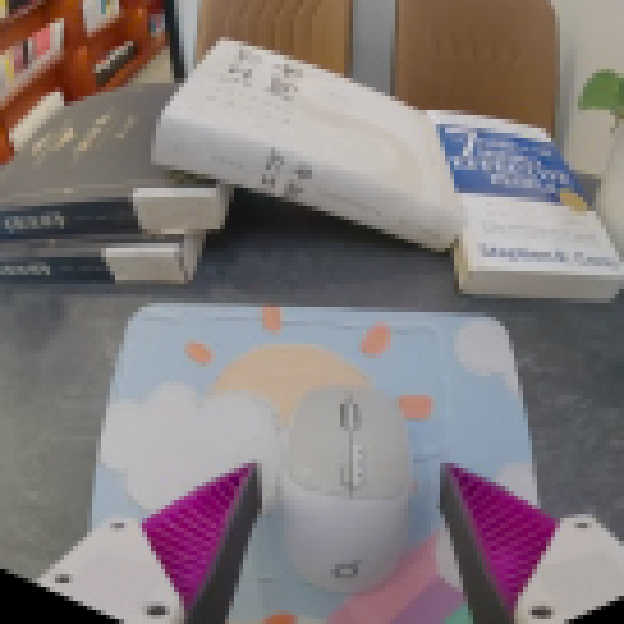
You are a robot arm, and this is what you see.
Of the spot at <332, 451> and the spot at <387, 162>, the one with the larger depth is the spot at <387, 162>.
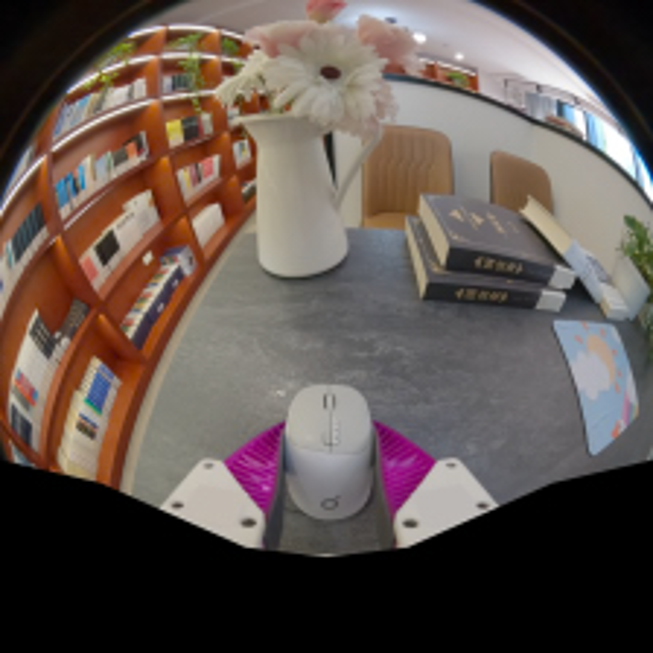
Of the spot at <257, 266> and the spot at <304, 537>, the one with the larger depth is the spot at <257, 266>.
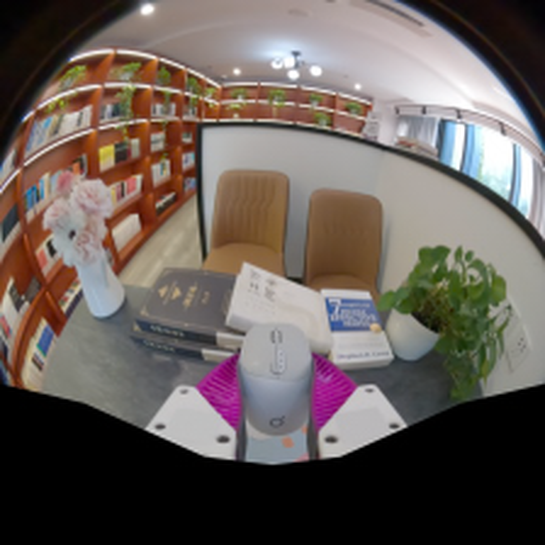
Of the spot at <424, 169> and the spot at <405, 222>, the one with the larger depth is the spot at <405, 222>.
